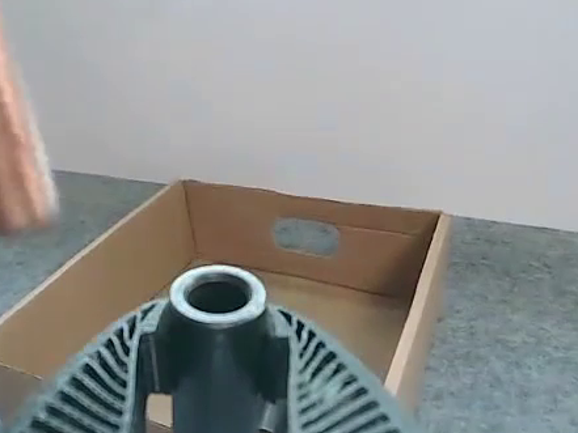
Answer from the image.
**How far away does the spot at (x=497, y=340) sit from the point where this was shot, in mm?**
346 mm

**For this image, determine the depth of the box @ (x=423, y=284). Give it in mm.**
284 mm

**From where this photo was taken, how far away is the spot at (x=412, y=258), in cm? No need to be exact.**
35 cm

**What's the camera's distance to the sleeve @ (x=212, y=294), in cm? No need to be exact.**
12 cm

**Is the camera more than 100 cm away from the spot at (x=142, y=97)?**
No

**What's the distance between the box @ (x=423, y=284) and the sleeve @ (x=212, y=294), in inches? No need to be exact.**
7 in

